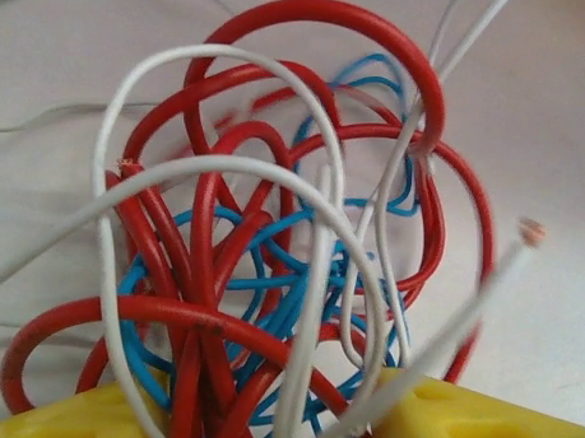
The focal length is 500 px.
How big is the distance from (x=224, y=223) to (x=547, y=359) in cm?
16.2

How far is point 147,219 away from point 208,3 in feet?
0.245

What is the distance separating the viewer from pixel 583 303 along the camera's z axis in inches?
9.04

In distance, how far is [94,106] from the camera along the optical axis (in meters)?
0.111

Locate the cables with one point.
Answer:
(254,248)

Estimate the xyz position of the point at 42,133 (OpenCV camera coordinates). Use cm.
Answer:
(-5.4, -1.9, 10.5)

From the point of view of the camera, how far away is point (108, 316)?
0.071m

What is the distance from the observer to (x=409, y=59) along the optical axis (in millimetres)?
82

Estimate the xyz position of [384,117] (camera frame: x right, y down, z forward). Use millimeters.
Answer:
(29, -32, 161)

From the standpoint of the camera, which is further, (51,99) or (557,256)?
(557,256)

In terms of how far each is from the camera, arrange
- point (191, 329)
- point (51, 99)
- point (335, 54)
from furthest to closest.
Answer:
point (335, 54) → point (51, 99) → point (191, 329)

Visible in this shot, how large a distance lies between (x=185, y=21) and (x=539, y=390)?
19.4cm

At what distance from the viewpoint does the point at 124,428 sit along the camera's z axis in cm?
6.9

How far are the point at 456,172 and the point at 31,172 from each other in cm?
13.2

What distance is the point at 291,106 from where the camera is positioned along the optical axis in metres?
0.142

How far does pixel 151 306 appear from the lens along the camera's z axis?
7.2 cm

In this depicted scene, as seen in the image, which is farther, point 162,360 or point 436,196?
point 436,196

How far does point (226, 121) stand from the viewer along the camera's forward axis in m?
0.130
